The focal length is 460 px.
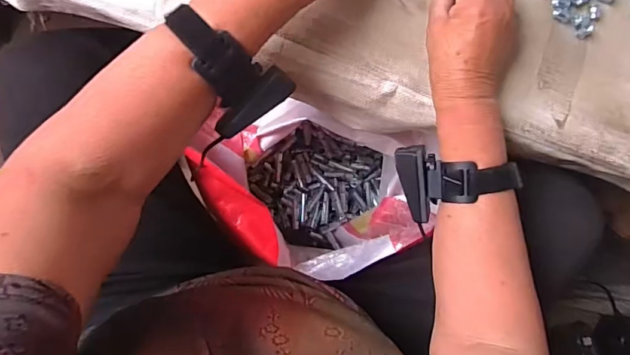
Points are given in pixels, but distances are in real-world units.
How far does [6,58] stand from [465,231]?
0.445 meters

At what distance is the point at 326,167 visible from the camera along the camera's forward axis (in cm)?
63.8

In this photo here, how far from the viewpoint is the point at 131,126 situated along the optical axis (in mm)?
303

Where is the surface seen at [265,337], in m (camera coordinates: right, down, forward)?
(-0.039, 0.124, 0.357)

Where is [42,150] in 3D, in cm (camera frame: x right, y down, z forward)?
(-17.2, -1.7, 29.4)

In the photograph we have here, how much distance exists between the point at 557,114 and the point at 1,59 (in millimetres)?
524

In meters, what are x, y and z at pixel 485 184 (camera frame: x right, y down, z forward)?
(0.141, 0.006, 0.376)

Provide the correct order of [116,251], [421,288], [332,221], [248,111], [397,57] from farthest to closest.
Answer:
1. [332,221]
2. [421,288]
3. [397,57]
4. [248,111]
5. [116,251]

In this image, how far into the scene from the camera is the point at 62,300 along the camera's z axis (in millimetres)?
250

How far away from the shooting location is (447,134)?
39.2 cm

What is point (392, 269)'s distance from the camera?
48.9 cm

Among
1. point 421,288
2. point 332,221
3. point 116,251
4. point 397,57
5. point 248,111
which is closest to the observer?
point 116,251

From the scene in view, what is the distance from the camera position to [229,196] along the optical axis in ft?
1.749

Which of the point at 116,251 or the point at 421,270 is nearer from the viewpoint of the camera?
the point at 116,251

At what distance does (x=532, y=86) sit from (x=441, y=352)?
26.0 centimetres

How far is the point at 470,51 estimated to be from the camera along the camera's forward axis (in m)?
0.374

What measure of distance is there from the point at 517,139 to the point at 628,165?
4.47 inches

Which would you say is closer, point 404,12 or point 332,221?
point 404,12

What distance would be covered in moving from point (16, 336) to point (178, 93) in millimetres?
170

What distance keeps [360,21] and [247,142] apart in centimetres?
19.4

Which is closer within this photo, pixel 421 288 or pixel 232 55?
pixel 232 55

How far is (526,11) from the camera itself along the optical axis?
436 millimetres

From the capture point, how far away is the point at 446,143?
1.293ft
